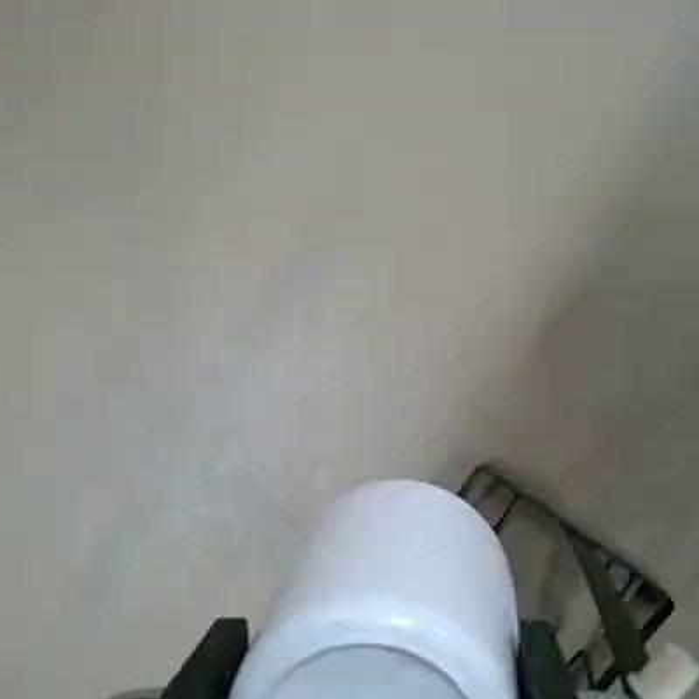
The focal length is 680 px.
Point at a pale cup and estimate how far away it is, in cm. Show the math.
Location: (374, 673)
Endpoints: (245, 659), (514, 659)
Apparent size = 514 − 245 = 269 px
Real size ≈ 5.2 cm
Depth = focal length × real size / apparent size = 680 × 5.2 / 269 = 13.1 cm
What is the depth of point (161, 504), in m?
0.39
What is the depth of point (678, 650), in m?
0.21
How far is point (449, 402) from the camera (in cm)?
37.7
